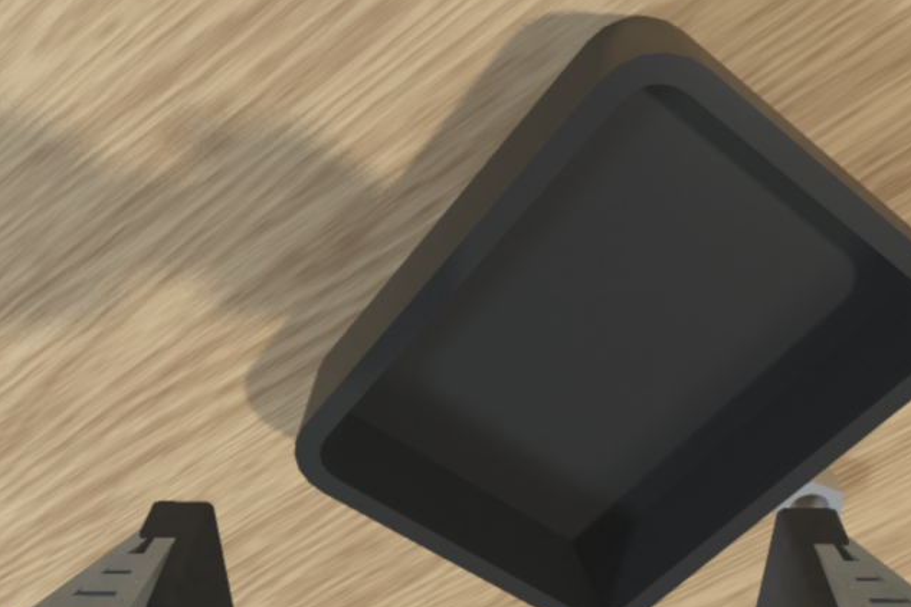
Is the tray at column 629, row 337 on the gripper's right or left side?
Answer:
right
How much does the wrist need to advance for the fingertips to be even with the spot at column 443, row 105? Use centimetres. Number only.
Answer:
9.9
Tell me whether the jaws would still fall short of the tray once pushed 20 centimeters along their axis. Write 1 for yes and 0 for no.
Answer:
0
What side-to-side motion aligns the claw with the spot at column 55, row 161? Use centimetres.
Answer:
left 9.2
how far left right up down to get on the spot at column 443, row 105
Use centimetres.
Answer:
left 1.1 / up 2.2
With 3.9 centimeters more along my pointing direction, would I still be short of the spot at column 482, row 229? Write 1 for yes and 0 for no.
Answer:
1
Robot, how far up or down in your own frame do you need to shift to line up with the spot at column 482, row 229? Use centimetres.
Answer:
up 0.7
